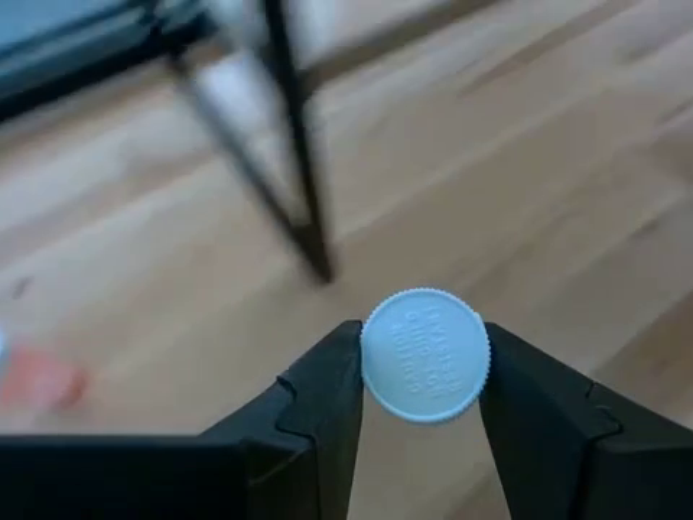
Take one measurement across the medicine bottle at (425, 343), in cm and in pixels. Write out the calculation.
Actual size ≈ 2.7 cm
Endpoints: (425, 288), (425, 423)
Apparent size = 423 - 288 = 135 px
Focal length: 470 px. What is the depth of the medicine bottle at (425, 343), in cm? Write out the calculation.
Depth = focal length * actual size / apparent size = 470 * 2.7 / 135 = 9.4 cm
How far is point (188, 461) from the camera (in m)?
0.034
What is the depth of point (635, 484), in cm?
5.1
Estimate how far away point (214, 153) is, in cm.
28.4
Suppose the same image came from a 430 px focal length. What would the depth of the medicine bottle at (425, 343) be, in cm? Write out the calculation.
Depth = focal length * actual size / apparent size = 430 * 2.7 / 135 = 8.6 cm
